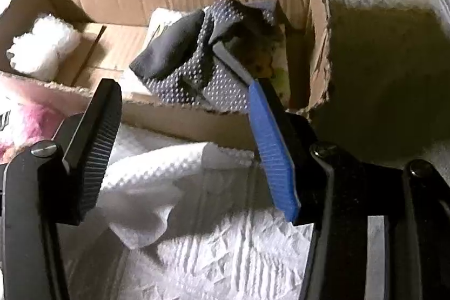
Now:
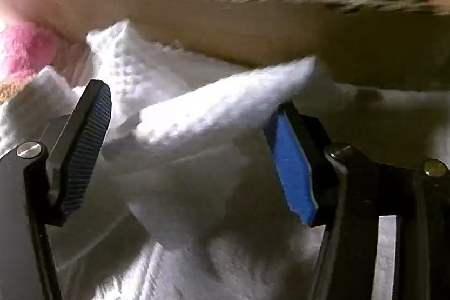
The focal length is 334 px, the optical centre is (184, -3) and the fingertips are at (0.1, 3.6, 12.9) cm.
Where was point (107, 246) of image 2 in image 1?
[92, 250]
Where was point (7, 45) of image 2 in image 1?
[25, 119]
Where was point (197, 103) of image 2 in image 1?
[151, 159]
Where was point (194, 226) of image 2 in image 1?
[149, 236]
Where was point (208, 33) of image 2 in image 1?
[155, 120]
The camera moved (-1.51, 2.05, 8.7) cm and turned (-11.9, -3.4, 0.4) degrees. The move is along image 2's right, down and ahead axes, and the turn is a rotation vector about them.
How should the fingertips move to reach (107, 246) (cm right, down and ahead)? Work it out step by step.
Same point in image 1: (92, 250)
Lens distortion: too large to triangulate
Depth by eye ≈ 11.2 cm
Right of the camera ≈ -3.3 cm
Down from the camera ≈ 10.8 cm
From the fingertips = (right, down, depth) − fingertips = (-3.3, 10.8, 11.2) − (0.1, 3.6, 12.9) = (-3.4, 7.2, -1.7) cm
Between the fingers? no
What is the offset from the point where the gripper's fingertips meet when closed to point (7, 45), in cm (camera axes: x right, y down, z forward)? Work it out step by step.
Same point in image 1: (25, 119)
Lens distortion: too large to triangulate
Depth by eye ≈ 15.4 cm
Right of the camera ≈ -9.1 cm
Down from the camera ≈ 2.5 cm
From the fingertips = (right, down, depth) − fingertips = (-9.1, 2.5, 15.4) − (0.1, 3.6, 12.9) = (-9.2, -1.1, 2.5) cm
Between the fingers? no
